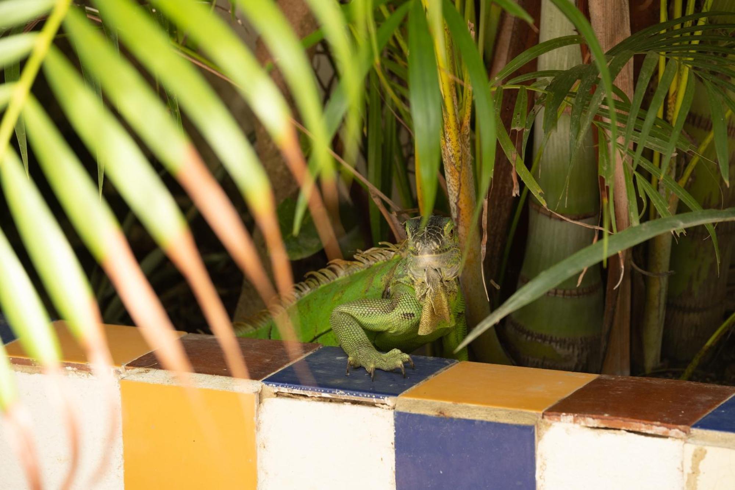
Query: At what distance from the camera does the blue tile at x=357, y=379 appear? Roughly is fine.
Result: 94 cm
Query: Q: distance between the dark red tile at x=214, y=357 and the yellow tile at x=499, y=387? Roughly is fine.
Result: 25 cm
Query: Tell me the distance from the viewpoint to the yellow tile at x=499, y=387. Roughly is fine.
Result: 90 cm
